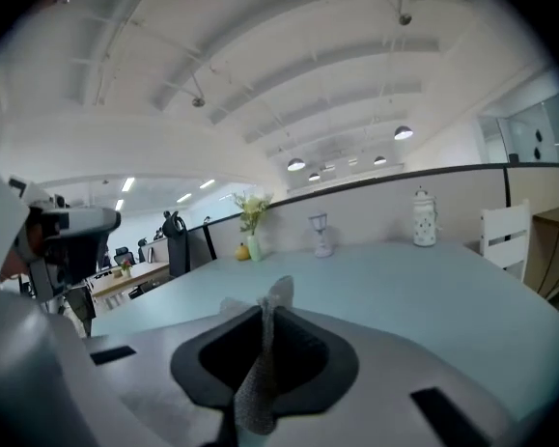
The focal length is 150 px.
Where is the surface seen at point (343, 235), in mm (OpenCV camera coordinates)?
(280, 49, 611)

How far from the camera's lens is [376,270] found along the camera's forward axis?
34.2cm

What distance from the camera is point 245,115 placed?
10.791 feet

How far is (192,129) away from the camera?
2605mm

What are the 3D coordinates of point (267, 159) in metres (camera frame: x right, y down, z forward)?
(-0.449, -2.574, 5.592)

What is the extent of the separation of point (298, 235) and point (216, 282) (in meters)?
0.42

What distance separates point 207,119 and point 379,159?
5808 millimetres

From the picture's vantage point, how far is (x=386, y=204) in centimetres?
52.3

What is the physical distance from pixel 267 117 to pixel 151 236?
534.8cm

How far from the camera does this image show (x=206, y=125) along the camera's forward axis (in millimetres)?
2951

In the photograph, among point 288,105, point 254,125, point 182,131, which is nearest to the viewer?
point 182,131

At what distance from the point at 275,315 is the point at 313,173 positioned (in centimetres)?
658.4

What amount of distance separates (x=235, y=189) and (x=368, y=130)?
535.1 centimetres

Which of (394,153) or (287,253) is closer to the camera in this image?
(287,253)

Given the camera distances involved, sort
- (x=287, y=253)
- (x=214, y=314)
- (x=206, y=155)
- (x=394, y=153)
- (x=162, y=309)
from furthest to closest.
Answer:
(x=394, y=153), (x=206, y=155), (x=287, y=253), (x=162, y=309), (x=214, y=314)

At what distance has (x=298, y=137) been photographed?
15.640 feet

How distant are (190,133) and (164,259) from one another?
2.74 m

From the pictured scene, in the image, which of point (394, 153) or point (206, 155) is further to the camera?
point (394, 153)

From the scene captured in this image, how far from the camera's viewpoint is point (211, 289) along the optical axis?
45.0 cm

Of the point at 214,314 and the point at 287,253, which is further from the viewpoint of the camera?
the point at 287,253

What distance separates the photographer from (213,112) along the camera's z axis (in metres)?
2.85

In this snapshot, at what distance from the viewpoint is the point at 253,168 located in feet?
15.28

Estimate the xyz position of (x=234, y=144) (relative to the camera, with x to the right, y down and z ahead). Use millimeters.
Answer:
(-1302, -2336, 3861)
